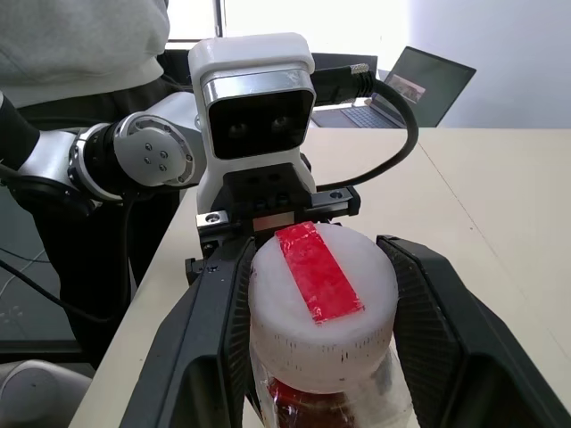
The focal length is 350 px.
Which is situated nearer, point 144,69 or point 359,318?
point 359,318

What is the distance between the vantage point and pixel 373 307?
0.08 meters

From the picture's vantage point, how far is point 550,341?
0.30m

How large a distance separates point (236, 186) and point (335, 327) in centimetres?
9.1

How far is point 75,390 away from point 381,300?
0.46 meters

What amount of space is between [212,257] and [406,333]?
48mm

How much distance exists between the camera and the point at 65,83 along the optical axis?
491mm

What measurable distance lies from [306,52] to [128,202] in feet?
0.75

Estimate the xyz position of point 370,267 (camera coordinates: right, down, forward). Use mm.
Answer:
(20, 13, 81)

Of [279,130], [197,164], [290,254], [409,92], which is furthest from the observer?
[409,92]

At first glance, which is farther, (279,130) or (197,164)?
(197,164)

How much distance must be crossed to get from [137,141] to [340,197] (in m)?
0.15

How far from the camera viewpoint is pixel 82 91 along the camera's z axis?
0.51 meters

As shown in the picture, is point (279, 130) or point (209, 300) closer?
point (209, 300)

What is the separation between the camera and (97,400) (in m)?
0.27

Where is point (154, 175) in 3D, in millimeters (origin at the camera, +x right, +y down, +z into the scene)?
(-92, -27, 255)

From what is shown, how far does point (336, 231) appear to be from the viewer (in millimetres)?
88

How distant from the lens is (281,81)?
0.12 m

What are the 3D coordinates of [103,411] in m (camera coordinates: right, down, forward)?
(-0.132, 0.147, 0.258)

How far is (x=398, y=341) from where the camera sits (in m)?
0.08

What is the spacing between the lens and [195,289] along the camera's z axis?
0.239 feet

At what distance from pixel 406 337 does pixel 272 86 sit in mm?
87

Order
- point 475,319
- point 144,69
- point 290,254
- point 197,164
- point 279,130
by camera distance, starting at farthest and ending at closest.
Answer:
point 144,69
point 197,164
point 279,130
point 290,254
point 475,319
